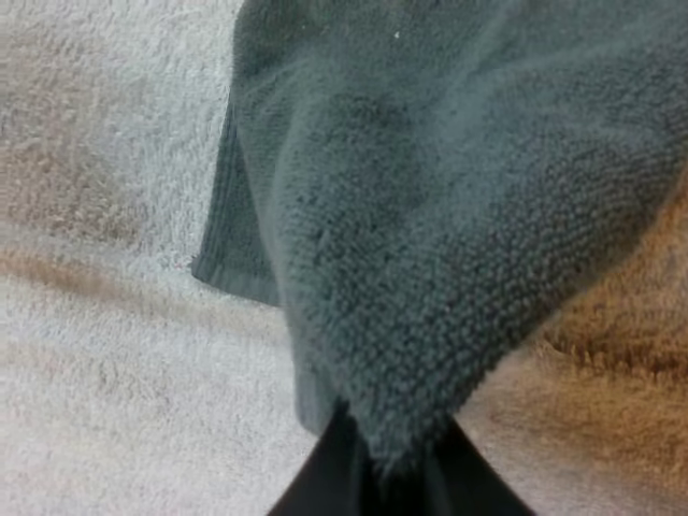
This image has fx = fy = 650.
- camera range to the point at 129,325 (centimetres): 33.4
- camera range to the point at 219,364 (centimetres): 31.5
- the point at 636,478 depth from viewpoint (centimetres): 25.0
